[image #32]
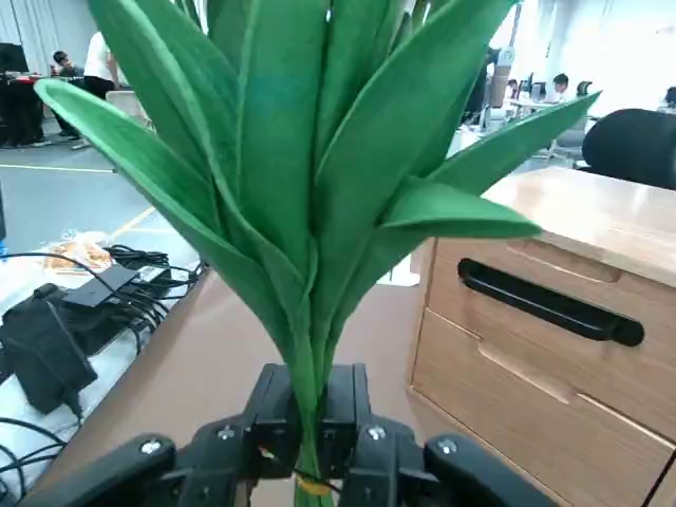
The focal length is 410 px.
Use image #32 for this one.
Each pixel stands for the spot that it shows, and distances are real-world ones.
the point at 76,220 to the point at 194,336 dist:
2981 millimeters.
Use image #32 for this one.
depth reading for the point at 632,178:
1133 millimeters.
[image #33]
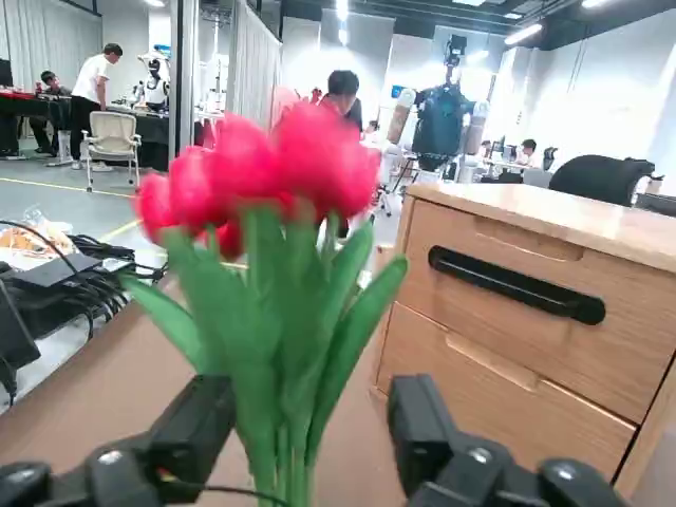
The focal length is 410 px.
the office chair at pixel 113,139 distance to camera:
4662 millimeters.
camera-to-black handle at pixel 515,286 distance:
435 millimeters.
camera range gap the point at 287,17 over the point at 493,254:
5735 millimeters.
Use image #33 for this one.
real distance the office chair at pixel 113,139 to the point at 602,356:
5345 millimeters.
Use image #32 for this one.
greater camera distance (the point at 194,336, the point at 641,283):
The point at 194,336.
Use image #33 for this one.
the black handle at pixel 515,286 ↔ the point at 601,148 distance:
6332 millimeters.
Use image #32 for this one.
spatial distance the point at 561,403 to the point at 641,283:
172 millimeters.
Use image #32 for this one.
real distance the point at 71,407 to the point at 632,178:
1395 millimeters.
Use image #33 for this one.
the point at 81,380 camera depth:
565 millimeters.
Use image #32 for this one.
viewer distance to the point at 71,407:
585 millimeters.
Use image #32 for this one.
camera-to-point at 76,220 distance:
3114 millimeters.
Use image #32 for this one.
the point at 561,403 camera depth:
465 millimeters.
